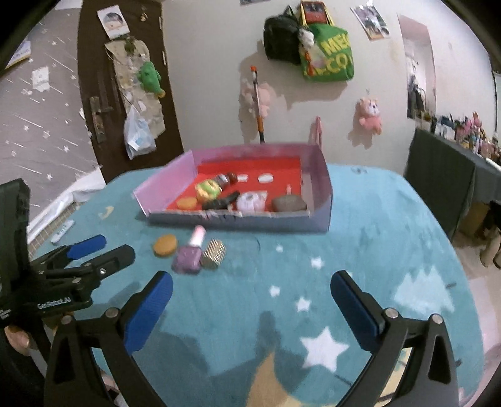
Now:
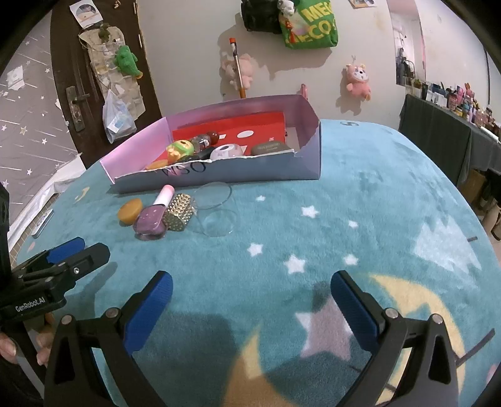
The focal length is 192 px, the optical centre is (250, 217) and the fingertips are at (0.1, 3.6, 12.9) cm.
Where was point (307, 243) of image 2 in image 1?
[313, 288]
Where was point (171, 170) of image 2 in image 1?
[205, 216]
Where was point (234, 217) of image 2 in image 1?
[258, 263]
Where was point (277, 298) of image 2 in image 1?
[289, 327]
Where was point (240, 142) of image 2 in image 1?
[261, 187]
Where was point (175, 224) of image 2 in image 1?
[211, 266]
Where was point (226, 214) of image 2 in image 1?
[251, 259]
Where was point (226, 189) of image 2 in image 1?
[251, 237]
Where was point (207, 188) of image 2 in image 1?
[234, 233]
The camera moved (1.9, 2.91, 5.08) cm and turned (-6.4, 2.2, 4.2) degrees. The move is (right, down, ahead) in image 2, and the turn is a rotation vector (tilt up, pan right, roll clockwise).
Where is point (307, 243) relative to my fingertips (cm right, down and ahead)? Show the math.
In image 1: (313, 288)
Lens distortion: too large to triangulate
Depth ≈ 14.7 cm
Right of the camera ≈ 4.5 cm
Down from the camera ≈ 2.1 cm
From the fingertips = (right, down, depth) − fingertips = (4.5, 2.1, 14.7) − (0.1, 3.6, 12.9) = (4.4, -1.5, 1.8) cm
Would closing now pinch that exact spot? no
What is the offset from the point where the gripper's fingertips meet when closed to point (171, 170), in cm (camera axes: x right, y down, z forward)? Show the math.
In image 1: (205, 216)
Lens distortion: too large to triangulate
Depth ≈ 21.0 cm
Right of the camera ≈ -9.4 cm
Down from the camera ≈ -5.6 cm
From the fingertips = (right, down, depth) − fingertips = (-9.4, -5.6, 21.0) − (0.1, 3.6, 12.9) = (-9.5, -9.2, 8.1) cm
Would closing now pinch that exact spot? no
